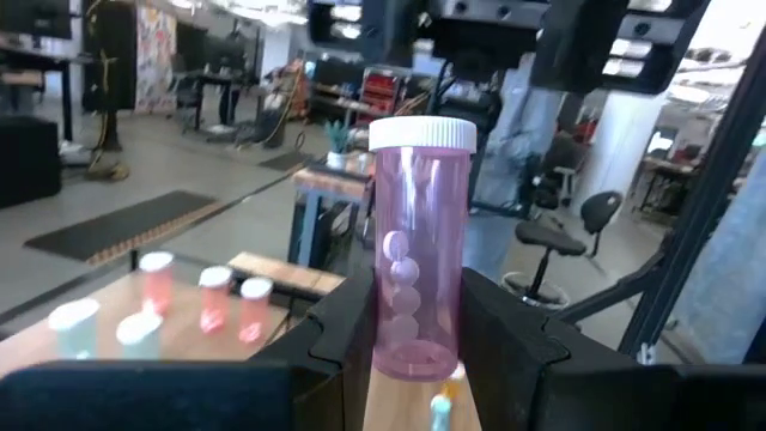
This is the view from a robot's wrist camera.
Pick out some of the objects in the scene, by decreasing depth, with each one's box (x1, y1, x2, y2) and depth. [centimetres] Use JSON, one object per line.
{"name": "black office chair", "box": [168, 54, 202, 134], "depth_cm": 552.9}
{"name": "black desk", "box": [187, 72, 242, 132], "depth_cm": 548.6}
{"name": "black floor mat", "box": [259, 152, 312, 171], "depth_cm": 522.2}
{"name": "black desk", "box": [638, 158, 697, 212], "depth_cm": 486.0}
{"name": "black desk", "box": [0, 45, 93, 142], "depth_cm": 323.1}
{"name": "black floor mat", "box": [25, 190, 220, 263], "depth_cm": 256.7}
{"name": "potted plant", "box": [324, 121, 351, 170], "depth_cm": 199.9}
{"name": "pink bottle with white cap", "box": [139, 251, 174, 315], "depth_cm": 38.0}
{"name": "pink bottle with white cap", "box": [199, 266, 232, 333], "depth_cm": 37.6}
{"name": "pink bottle with white cap", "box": [239, 278, 273, 342], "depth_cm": 37.0}
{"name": "white pill", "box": [383, 231, 409, 261], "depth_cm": 9.8}
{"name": "white pill", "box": [391, 286, 421, 316], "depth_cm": 9.7}
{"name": "pink bottle with white cap", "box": [370, 116, 476, 381], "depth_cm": 9.5}

